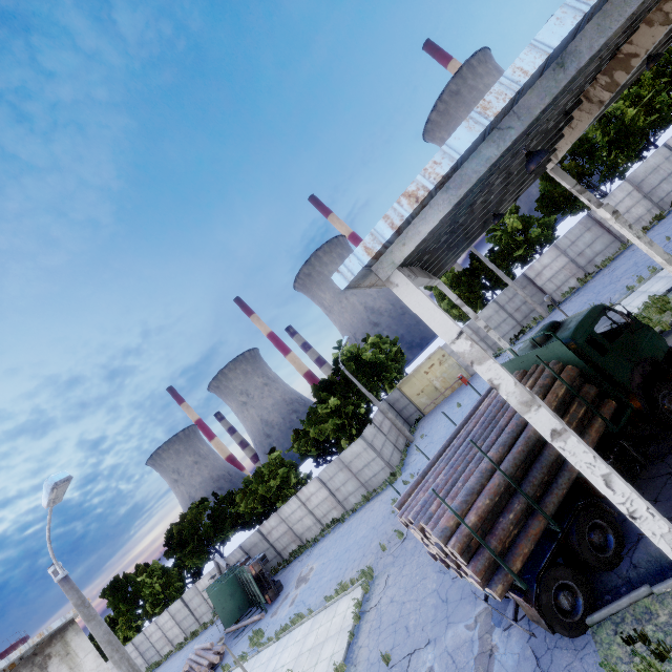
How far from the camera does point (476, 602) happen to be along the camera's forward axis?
9.73 metres

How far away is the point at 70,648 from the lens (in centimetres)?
1145

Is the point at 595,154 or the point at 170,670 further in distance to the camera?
the point at 170,670

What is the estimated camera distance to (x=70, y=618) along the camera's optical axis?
11930mm

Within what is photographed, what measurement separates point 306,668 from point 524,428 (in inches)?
551

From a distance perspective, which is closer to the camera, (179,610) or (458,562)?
(458,562)

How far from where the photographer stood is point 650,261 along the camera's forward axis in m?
19.5

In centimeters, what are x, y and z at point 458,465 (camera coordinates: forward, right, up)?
(866, 315, -334)

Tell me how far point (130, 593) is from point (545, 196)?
6153 cm

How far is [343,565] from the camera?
1917cm

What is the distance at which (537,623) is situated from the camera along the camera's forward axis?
712cm

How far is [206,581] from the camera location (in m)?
33.5

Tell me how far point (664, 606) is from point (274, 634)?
18.6m

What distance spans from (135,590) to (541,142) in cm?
5896

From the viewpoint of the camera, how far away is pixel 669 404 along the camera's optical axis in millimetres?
8961

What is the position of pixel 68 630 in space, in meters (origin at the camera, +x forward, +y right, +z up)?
(11.71, -9.31, -10.27)

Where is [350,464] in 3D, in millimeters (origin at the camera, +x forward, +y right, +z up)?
(26125, 1102, -10001)

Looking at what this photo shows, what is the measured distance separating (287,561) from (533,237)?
35.7 meters

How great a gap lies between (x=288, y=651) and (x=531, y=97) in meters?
22.3

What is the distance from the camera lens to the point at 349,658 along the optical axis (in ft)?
40.0

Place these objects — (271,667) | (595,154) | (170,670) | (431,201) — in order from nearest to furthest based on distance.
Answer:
1. (431,201)
2. (271,667)
3. (595,154)
4. (170,670)

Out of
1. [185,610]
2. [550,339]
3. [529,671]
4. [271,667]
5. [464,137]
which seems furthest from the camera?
[185,610]

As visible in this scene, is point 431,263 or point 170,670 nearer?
point 431,263
